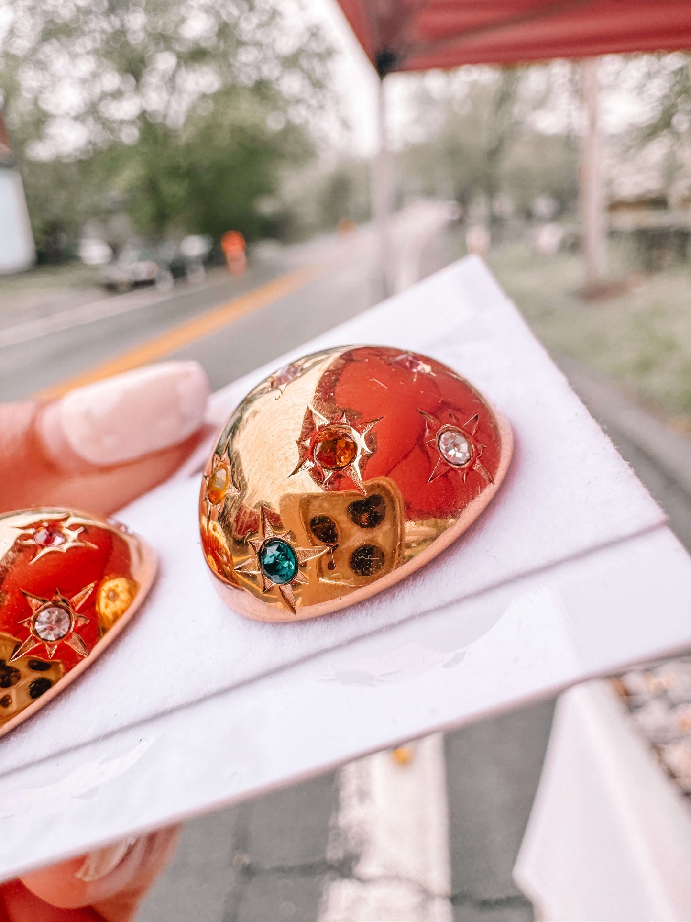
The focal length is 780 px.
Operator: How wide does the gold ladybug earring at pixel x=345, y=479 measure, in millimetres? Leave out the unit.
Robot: 18
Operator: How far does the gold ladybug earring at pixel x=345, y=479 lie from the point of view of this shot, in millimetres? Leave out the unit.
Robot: 58
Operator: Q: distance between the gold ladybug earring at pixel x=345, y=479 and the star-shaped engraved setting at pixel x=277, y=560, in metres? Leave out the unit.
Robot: 0.008
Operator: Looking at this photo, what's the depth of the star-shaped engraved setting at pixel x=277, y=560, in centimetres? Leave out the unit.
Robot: 5.9
